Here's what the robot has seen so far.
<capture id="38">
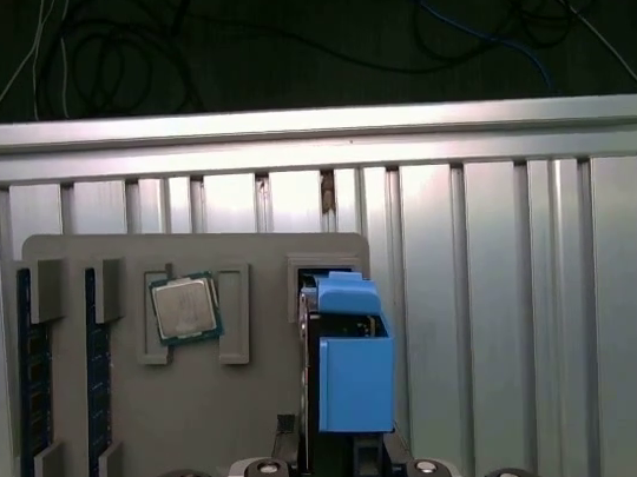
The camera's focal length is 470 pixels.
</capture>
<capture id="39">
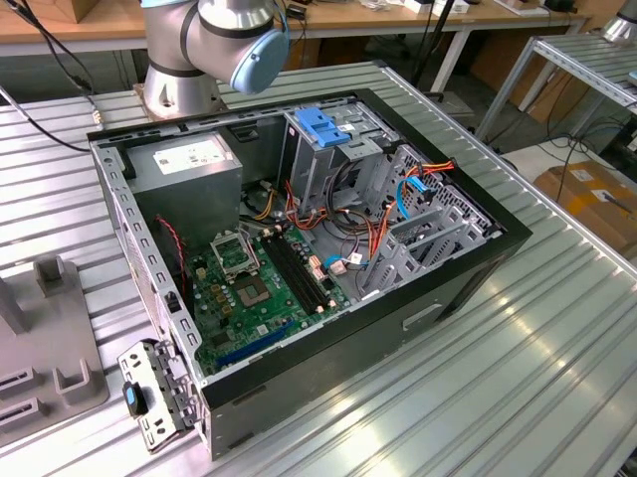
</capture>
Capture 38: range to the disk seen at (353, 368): 0.122 metres.
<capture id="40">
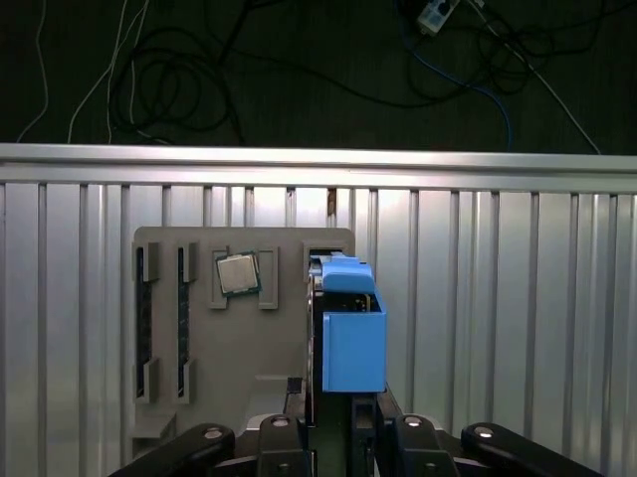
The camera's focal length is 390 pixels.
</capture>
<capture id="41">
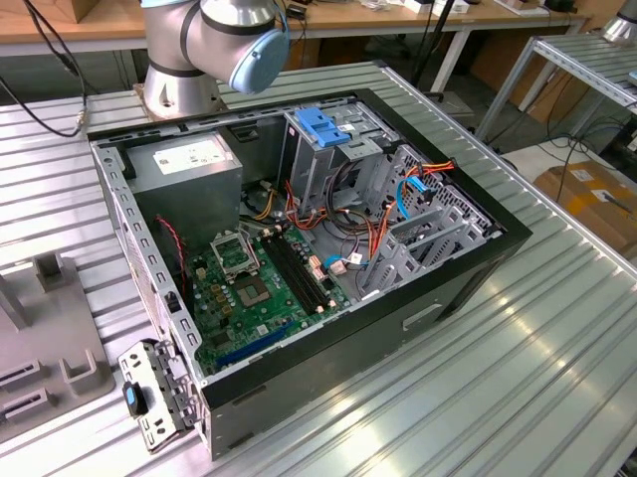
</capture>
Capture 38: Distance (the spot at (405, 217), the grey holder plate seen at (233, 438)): 0.171 metres.
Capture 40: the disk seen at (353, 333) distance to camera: 0.116 metres.
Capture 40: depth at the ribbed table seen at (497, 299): 0.388 metres.
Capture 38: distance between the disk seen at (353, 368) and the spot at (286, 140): 0.198 metres.
